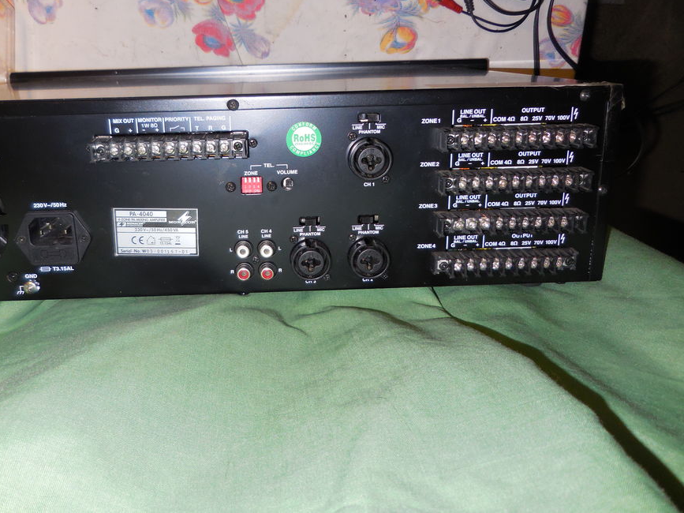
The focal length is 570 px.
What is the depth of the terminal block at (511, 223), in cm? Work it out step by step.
Edges: (435, 223), (587, 218)
Actual size ≈ 9.0 cm
Apparent size = √((587 − 435)² + (223 − 218)²) = 152 px
Depth = focal length × actual size ÷ apparent size = 570 × 9.0 ÷ 152 = 33.8 cm
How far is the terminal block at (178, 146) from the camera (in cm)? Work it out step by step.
Edges: (88, 148), (249, 144)
Actual size ≈ 9.1 cm
Apparent size = √((249 − 88)² + (148 − 144)²) = 161 px
Depth = focal length × actual size ÷ apparent size = 570 × 9.1 ÷ 161 = 32.2 cm
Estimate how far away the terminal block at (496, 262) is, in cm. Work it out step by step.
Edges: (432, 264), (576, 261)
Actual size ≈ 8.7 cm
Apparent size = √((576 − 432)² + (264 − 261)²) = 144 px
Depth = focal length × actual size ÷ apparent size = 570 × 8.7 ÷ 144 = 34.4 cm
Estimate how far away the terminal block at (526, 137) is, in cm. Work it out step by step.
Edges: (435, 139), (598, 136)
Actual size ≈ 9.3 cm
Apparent size = √((598 − 435)² + (139 − 136)²) = 163 px
Depth = focal length × actual size ÷ apparent size = 570 × 9.3 ÷ 163 = 32.5 cm
